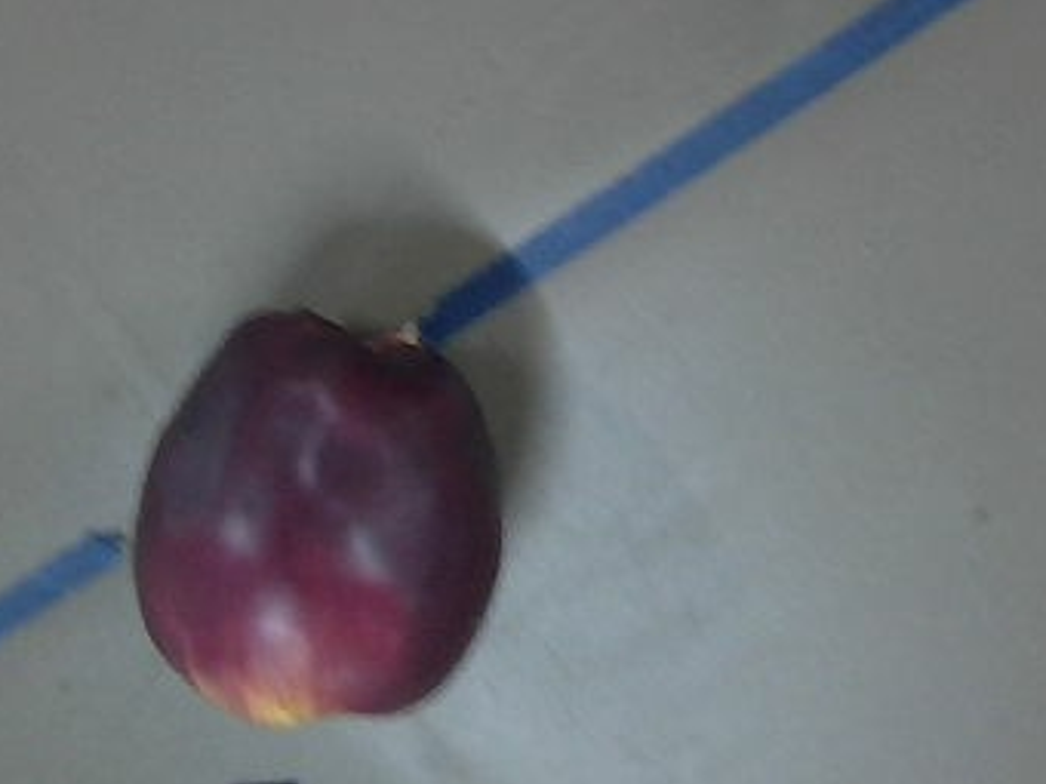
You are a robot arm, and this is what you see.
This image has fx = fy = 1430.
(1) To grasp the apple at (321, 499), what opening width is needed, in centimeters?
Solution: 7.6 centimeters
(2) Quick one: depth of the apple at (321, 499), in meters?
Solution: 0.286 meters
